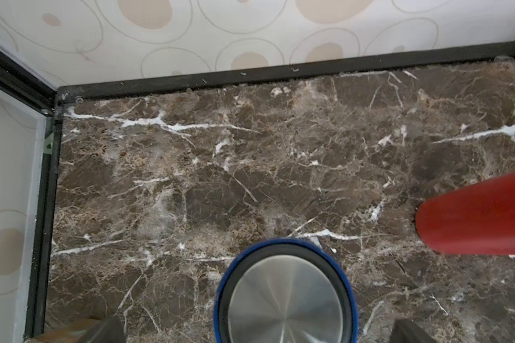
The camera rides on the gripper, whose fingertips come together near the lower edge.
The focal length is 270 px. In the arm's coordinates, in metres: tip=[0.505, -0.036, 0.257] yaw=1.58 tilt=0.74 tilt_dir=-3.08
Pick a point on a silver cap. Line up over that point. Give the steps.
Silver cap: pixel (284, 320)
Spot straight below the gripper: (258, 317)
Error right in the picture ≈ 0.011 m
Error up in the picture ≈ -0.001 m
Picture right, in the arm's axes = (cos(yaw), sin(yaw)) = (cos(1.58), sin(1.58)) = (-0.009, 1.000)
Picture up, in the arm's axes = (-sin(yaw), cos(yaw)) = (-1.000, -0.009)
Move = error right × picture right + error up × picture up = 0.011 × (-0.009, 1.000) + (-0.001) × (-1.000, -0.009) = (0.001, 0.011) m
Goal = tip + move = (0.505, -0.036) + (0.001, 0.011) = (0.506, -0.025) m
Distance to move = √(0.001² + 0.011²) = 0.011 m
Lined up to begin with (within 0.02 m)? 0.011 < 0.02, so yes
